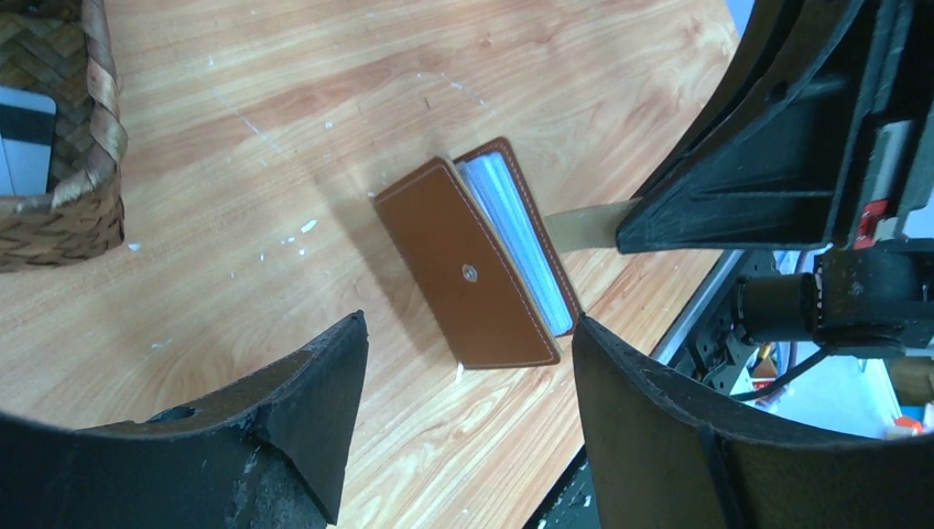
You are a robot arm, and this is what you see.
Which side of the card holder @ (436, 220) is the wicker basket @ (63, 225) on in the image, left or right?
Left
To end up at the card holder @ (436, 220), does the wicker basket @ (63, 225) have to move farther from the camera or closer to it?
Farther
